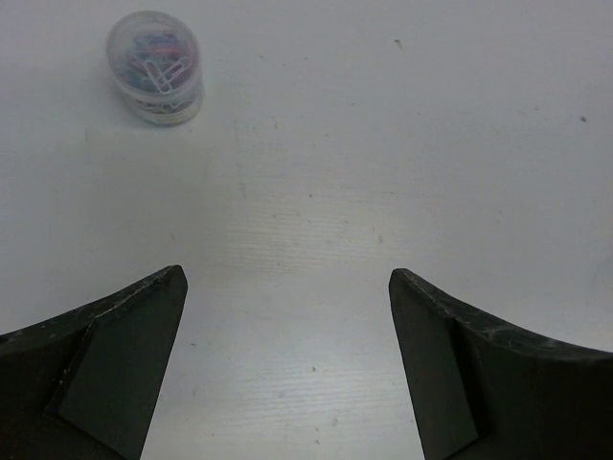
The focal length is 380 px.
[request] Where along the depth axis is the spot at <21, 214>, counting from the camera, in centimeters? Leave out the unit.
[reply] 26.3
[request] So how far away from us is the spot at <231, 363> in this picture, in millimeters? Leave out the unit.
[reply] 282
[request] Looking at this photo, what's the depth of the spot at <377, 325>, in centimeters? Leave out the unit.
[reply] 30.8
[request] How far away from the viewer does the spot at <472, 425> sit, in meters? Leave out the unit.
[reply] 0.079
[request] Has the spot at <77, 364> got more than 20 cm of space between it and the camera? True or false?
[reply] False.
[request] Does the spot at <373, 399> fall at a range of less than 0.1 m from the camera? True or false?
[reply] False.
